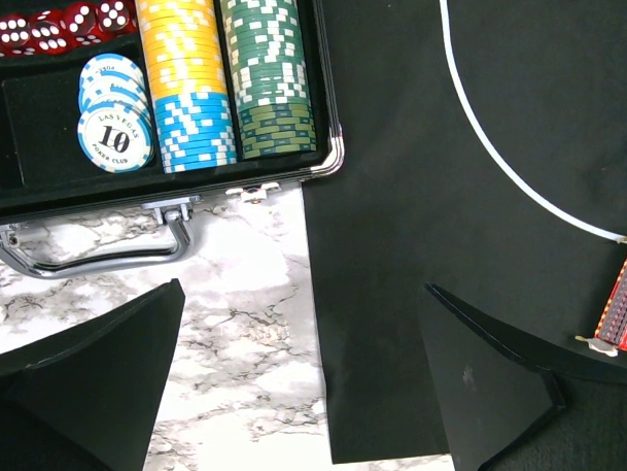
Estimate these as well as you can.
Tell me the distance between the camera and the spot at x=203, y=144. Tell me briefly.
205 mm.
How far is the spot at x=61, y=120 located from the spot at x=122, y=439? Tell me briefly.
Approximately 211 mm.
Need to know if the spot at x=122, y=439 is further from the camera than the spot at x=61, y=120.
no
